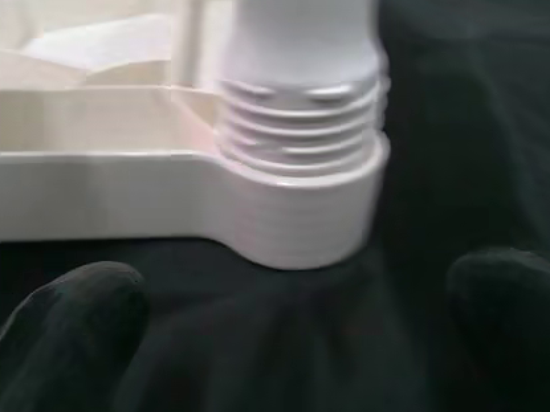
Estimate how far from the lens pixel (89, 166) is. Depth: 161mm.
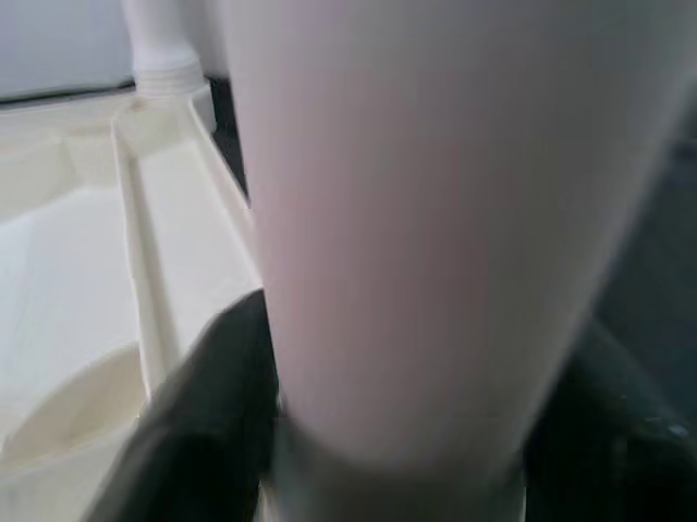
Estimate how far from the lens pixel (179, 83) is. Depth: 298mm.
